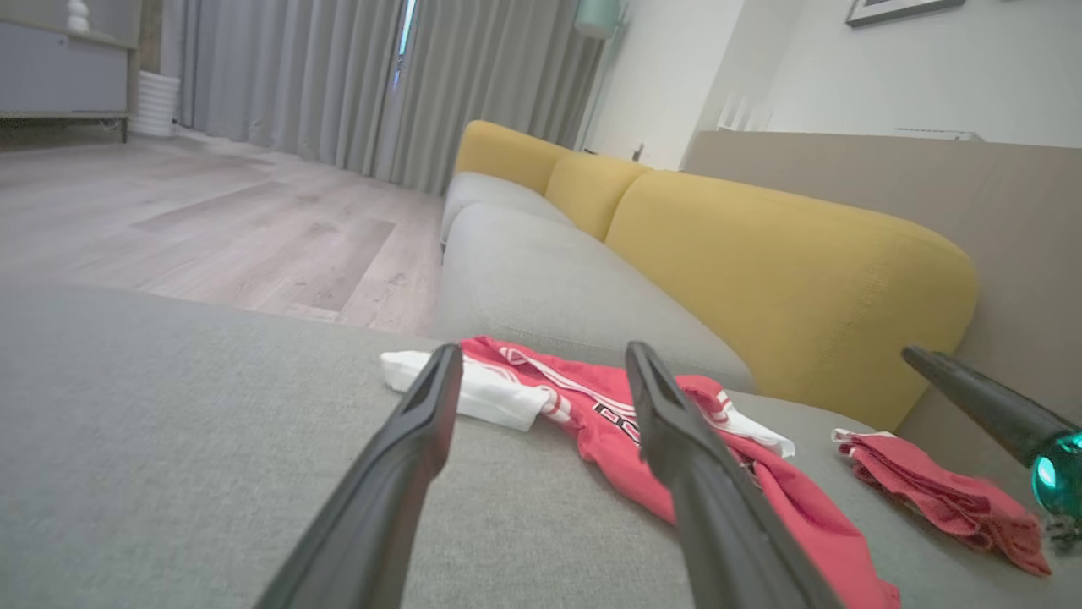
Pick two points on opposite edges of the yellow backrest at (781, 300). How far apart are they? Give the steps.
Physical size ≈ 41.0 cm
Edges: (757, 383), (812, 198)
Apparent size = √((812 - 757)² + (383 - 198)²) = 193 px
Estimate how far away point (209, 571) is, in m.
0.165
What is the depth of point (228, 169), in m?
2.204
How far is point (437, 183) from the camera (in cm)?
343.4
